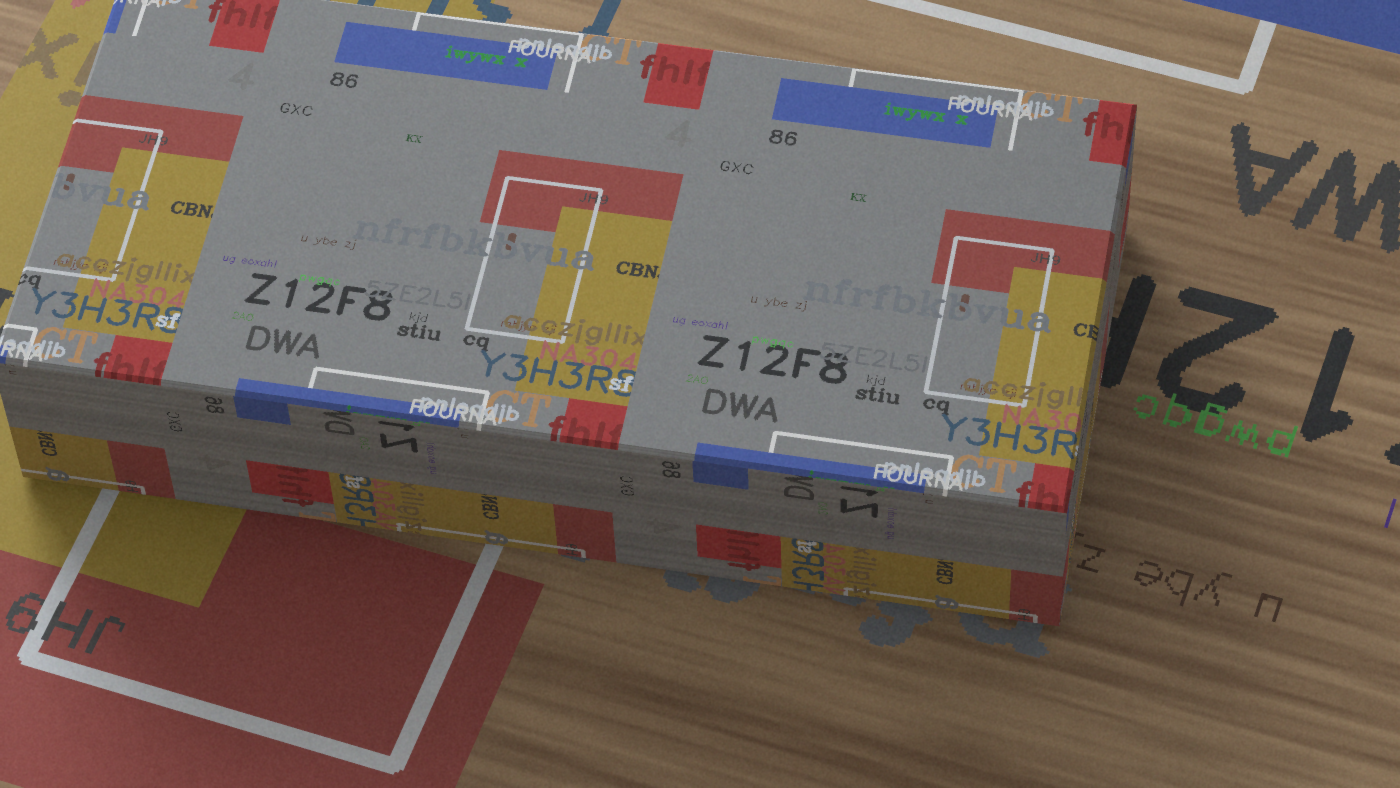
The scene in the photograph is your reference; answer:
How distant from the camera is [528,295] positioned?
0.751 metres

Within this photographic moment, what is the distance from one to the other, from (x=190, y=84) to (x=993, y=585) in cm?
16.3

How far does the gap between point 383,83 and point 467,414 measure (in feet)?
0.233

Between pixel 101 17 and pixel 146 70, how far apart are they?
0.057 m

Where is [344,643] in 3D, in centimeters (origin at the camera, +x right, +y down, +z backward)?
(-5.9, 4.1, -75.5)

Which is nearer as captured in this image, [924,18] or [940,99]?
[940,99]

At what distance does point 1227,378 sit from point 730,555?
0.310ft

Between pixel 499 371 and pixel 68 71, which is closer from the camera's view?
pixel 499 371

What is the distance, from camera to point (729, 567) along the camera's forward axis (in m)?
0.756

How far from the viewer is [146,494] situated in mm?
772

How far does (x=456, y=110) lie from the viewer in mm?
774

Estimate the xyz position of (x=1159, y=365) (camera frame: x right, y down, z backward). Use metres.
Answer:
(0.079, -0.005, -0.783)

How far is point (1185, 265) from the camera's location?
795 millimetres

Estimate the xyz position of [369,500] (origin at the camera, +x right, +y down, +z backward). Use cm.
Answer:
(-5.5, 1.8, -76.0)

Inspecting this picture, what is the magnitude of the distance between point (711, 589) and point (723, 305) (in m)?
0.048

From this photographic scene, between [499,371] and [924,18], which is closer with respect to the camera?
[499,371]

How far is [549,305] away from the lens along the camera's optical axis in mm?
750

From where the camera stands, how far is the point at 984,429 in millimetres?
733

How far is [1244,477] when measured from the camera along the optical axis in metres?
0.769

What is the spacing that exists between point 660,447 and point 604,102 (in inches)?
2.83

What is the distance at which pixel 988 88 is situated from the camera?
0.773m
